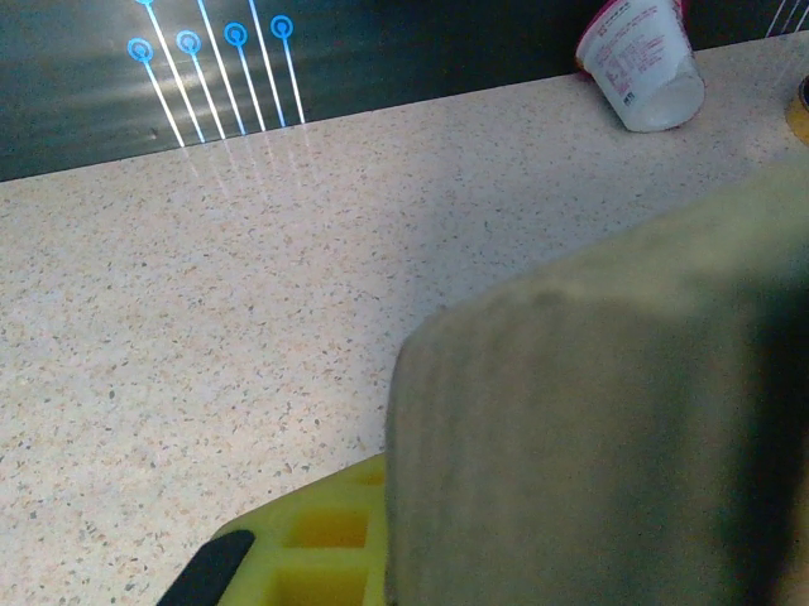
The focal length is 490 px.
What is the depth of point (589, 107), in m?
0.454
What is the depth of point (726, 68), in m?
0.488
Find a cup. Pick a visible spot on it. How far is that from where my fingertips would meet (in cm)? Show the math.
Where the fingertips would meet: at (411, 482), depth ≈ 9.3 cm
Cup: at (633, 49), depth ≈ 40.2 cm
Forward = object depth - fingertip depth = 40.2 - 9.3 = 30.9 cm
Right of the fingertips ≈ 18.8 cm
Down from the fingertips ≈ -24.3 cm
Distance = √(forward² + right² + down²) = √(30.9² + 18.8² + (-24.3)²) = 43.6 cm
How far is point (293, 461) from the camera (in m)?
0.261
